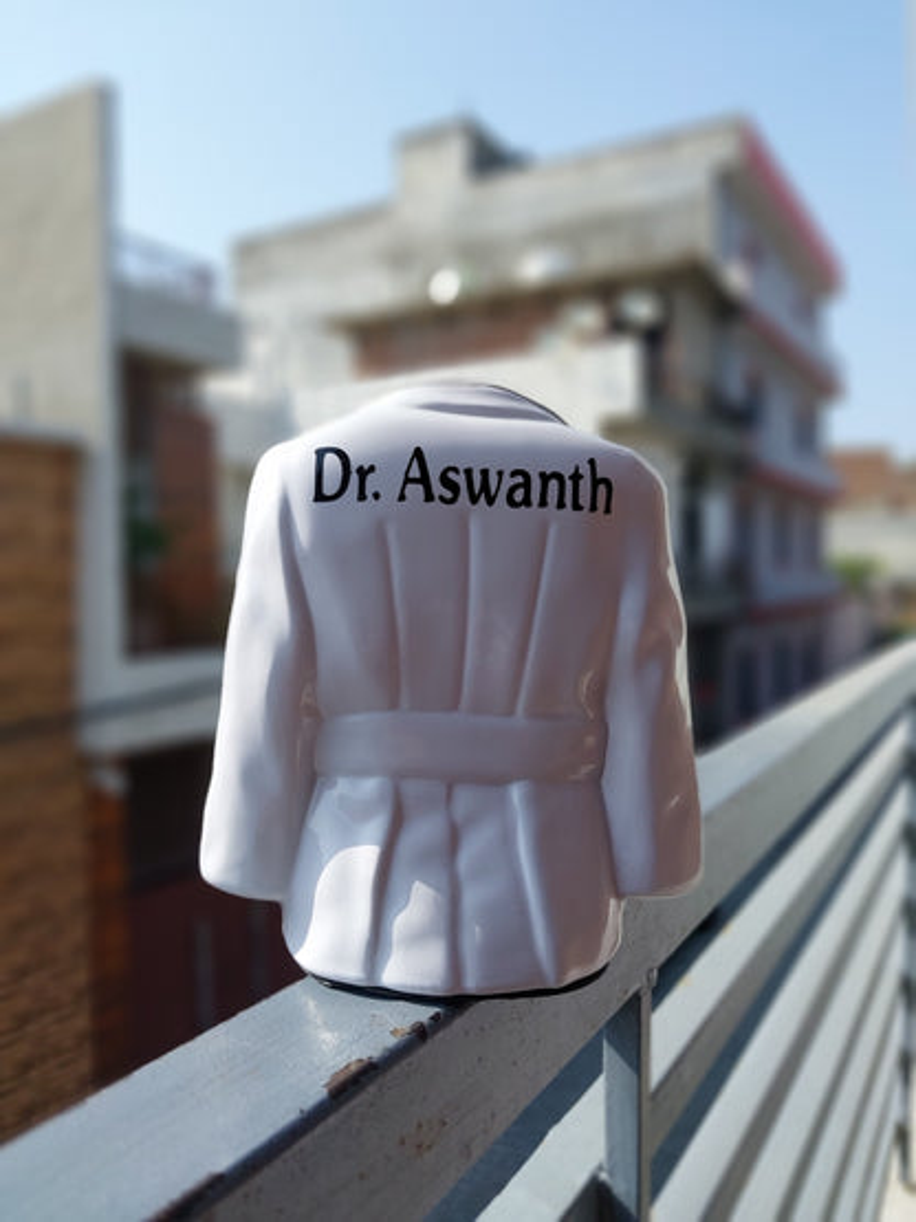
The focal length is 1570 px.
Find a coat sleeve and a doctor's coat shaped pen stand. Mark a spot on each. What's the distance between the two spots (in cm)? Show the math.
Coat sleeve: pixel (263, 707), depth ≈ 26.6 cm
Doctor's coat shaped pen stand: pixel (452, 699), depth ≈ 26.4 cm
Gap in the image plane ≈ 3.2 cm
Depth gap = 26.6 - 26.4 = 0.2 cm
Straight-line distance = sqrt(gap in the image plane^2 + depth gap^2) = sqrt(3.2^2 + 0.2^2) = 3.2 cm
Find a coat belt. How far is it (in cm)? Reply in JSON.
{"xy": [461, 747], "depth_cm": 26.3}
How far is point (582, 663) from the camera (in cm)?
27.0
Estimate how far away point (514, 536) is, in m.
0.261
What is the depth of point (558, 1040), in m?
0.266
